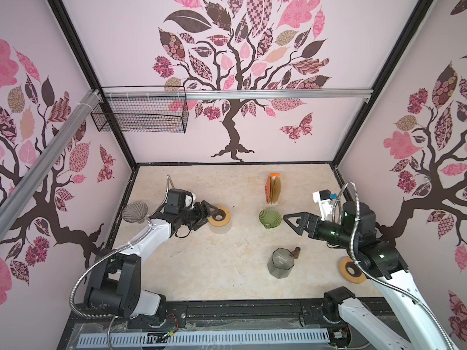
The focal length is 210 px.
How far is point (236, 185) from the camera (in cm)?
113.7
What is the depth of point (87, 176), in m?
0.851
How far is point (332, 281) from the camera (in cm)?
83.5
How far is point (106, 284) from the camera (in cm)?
44.8
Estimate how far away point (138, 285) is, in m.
0.469
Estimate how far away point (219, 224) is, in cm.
88.3
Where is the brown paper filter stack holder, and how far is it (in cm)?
(273, 183), 104.5 cm
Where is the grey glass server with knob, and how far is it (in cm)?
(281, 262), 92.0 cm
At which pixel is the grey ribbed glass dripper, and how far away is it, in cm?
(133, 212), 96.8 cm
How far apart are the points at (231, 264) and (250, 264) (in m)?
0.081
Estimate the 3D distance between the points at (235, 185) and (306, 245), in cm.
44.9
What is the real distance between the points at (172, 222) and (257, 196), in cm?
55.7
